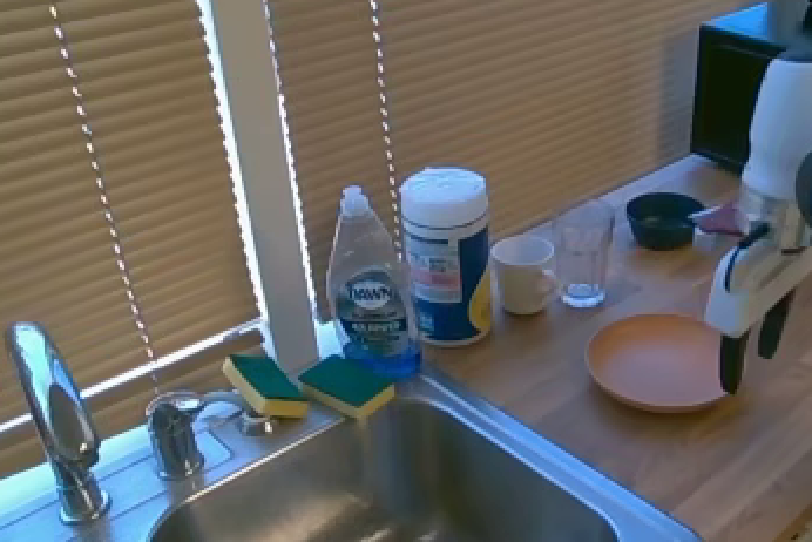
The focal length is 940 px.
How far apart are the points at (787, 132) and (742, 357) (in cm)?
23.9
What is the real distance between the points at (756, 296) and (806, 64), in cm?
21.8
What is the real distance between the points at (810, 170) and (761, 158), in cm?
10.7
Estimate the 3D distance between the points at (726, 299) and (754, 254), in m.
0.05
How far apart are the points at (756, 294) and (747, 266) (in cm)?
4.4
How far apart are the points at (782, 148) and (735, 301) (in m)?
0.14
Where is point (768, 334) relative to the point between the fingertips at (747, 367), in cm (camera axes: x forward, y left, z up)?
1.6, -2.7, 3.4
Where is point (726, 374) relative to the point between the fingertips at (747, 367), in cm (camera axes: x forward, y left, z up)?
-4.1, 3.2, -0.4
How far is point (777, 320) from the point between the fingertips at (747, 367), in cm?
6.0
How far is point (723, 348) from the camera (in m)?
0.95
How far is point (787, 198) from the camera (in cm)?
85.8
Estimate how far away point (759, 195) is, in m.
0.87
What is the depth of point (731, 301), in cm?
86.8
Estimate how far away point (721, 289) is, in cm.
87.1
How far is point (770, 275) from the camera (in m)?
0.91
